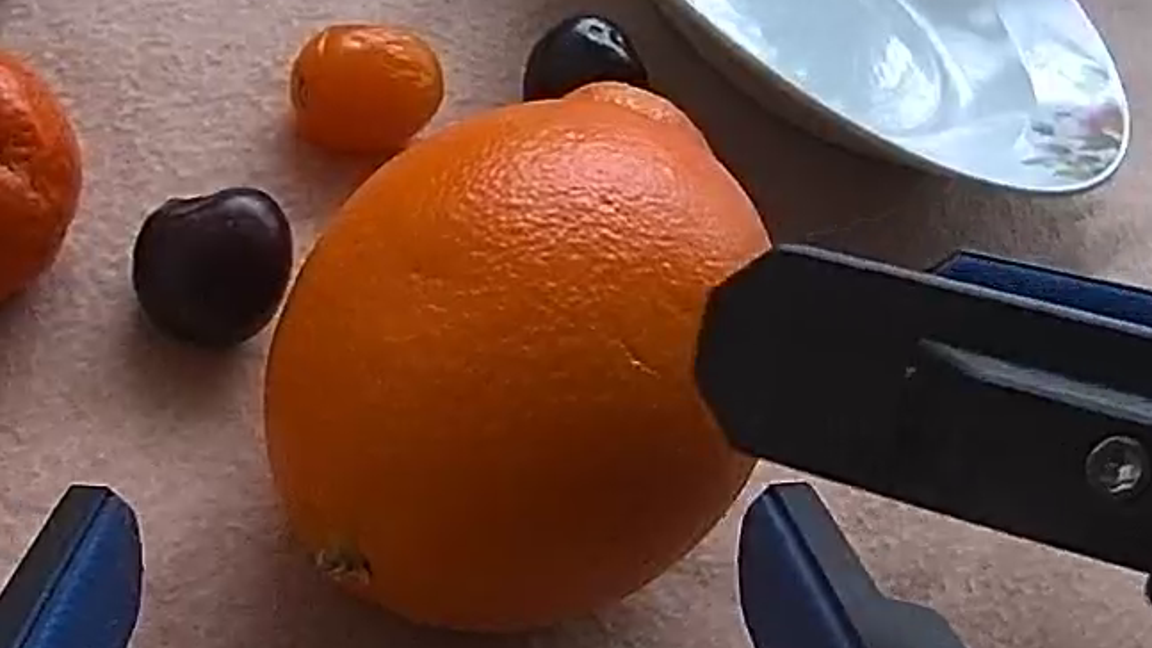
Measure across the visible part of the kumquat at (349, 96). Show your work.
Physical span ≈ 2.9 cm
Edge pixels: (285, 96), (446, 96)
Apparent span = 446 - 285 = 161 px
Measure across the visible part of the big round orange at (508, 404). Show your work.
Physical span ≈ 6.5 cm
Edge pixels: (494, 632), (529, 99)
Apparent span = √((529 - 494)² + (632 - 99)²) = 534 px
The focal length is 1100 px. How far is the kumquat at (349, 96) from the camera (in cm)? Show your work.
Distance from the camera = focal length · physical span / apparent span = 1100 · 2.9 / 161 = 19.8 cm
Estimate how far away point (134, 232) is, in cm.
17.5
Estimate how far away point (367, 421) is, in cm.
11.7
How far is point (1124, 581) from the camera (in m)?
0.19
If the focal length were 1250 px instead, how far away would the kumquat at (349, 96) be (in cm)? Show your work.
Distance from the camera = focal length · physical span / apparent span = 1250 · 2.9 / 161 = 22.5 cm
